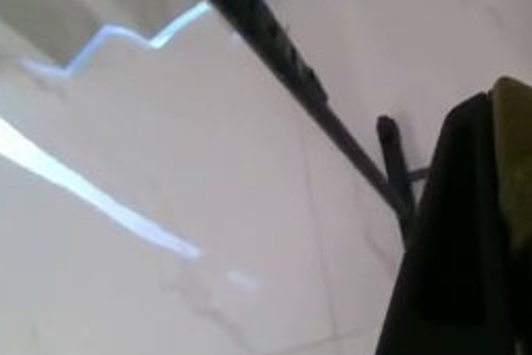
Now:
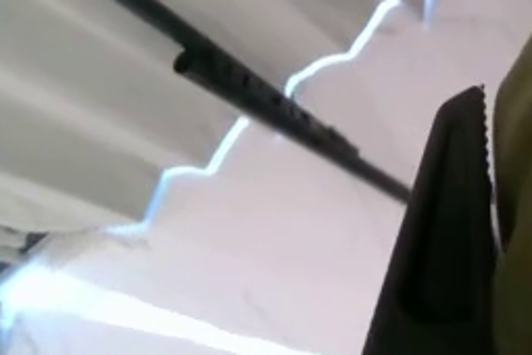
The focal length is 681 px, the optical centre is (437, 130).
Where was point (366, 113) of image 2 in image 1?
[330, 45]
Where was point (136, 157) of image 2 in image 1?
[83, 5]
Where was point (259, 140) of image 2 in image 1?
[214, 31]
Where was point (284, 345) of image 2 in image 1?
[175, 242]
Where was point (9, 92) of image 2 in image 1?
out of view
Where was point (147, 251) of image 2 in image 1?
[60, 99]
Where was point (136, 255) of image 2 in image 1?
[48, 100]
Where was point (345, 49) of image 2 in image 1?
out of view
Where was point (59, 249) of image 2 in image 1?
out of view
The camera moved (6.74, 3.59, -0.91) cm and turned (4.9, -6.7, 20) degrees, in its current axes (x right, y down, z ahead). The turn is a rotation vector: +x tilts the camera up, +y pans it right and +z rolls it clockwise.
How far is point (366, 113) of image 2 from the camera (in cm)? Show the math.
Match in image 1: (330, 45)
Lens distortion: small
Without the rotation = (330, 45) rotated by (-4.9, 6.7, -20) degrees = (397, 131)
Disparity in x = 397 - 366 = 31 px
Pixels from centre = 397 - 437 = -40 px
Depth = (focal length * move right - pixels from centre * move ahead) / disparity = (681 * 6.74 - (-40) * (-0.91)) / 31 = (4589.94 - 36.4) / 31 = 4553.54 / 31 = 146.9 cm
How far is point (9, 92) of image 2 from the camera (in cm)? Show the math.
Match in image 1: out of view, so can't triangulate
Estimated depth ≈ 123.9 cm
